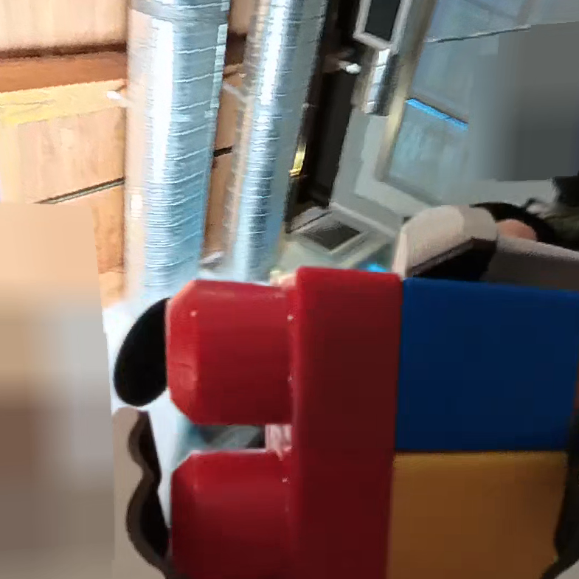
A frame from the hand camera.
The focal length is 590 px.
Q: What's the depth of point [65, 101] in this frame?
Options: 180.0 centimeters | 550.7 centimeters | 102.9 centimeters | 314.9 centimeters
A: 314.9 centimeters
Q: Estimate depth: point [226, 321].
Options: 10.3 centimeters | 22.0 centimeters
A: 10.3 centimeters
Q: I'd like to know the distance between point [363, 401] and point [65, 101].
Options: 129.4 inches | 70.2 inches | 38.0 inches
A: 129.4 inches
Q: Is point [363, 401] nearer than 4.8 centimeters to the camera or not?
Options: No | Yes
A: No
